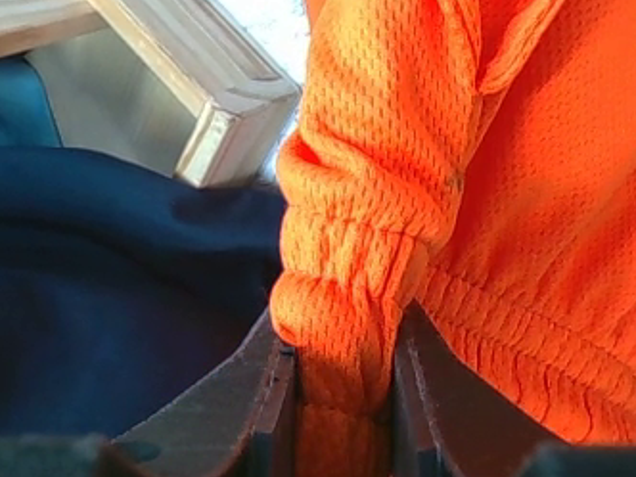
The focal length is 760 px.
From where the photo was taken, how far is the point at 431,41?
0.383 feet

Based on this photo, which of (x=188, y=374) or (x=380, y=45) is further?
(x=188, y=374)

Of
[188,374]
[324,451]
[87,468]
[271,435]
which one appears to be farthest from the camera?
[188,374]

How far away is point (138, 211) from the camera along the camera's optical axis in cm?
37.3

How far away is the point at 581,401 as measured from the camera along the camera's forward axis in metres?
0.169

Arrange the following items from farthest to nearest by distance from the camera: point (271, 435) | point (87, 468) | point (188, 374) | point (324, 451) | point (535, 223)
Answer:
point (188, 374)
point (535, 223)
point (324, 451)
point (271, 435)
point (87, 468)

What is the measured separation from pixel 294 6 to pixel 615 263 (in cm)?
23.2

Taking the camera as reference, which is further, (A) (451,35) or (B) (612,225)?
(B) (612,225)

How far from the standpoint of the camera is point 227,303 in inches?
15.55

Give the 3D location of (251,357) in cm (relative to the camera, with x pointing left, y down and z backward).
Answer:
(0.9, 1.7, -10.8)

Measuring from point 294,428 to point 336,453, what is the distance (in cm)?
2.7

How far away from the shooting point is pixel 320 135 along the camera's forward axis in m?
0.117

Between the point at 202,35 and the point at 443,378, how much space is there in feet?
0.986

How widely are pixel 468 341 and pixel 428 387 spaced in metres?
0.064

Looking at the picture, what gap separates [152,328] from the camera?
34.7 cm

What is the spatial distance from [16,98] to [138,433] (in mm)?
483

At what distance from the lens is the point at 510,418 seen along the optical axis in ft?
0.278

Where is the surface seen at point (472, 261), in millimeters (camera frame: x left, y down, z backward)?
(-32, 5, -156)

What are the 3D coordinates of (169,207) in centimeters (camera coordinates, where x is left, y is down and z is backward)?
(7.2, -1.5, -37.2)

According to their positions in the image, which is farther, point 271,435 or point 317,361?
point 317,361

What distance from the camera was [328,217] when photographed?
0.116m

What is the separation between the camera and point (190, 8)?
1.223 ft
